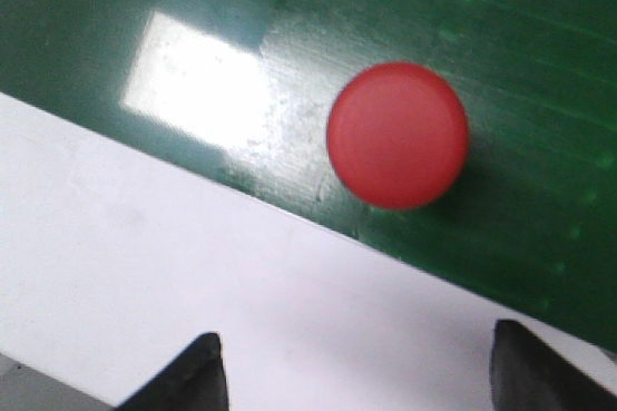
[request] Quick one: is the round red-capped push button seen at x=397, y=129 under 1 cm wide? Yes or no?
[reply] No.
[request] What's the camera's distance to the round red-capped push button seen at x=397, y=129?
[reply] 9.7 cm.
